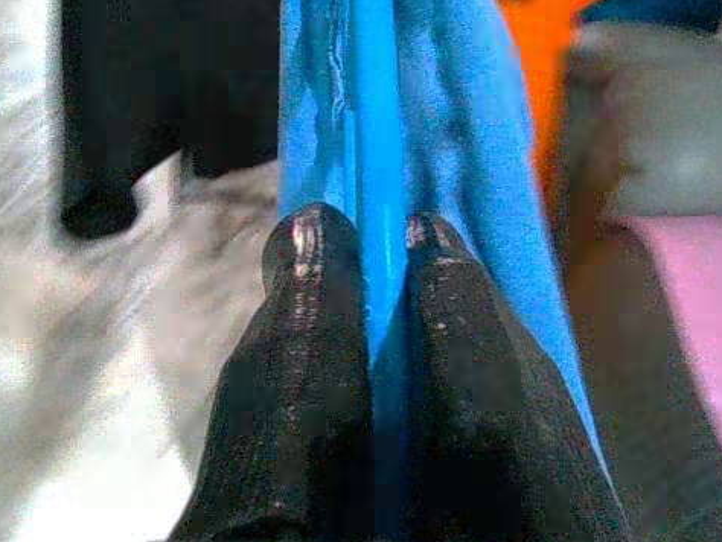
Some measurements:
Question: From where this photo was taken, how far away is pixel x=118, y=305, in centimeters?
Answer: 106.2 cm

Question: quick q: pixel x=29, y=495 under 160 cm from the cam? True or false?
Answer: True

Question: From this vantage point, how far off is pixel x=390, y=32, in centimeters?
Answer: 10.9 cm

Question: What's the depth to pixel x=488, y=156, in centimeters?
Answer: 11.6 cm

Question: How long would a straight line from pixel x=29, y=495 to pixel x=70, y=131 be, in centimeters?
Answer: 51.0 cm

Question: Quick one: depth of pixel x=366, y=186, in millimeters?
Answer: 89 mm

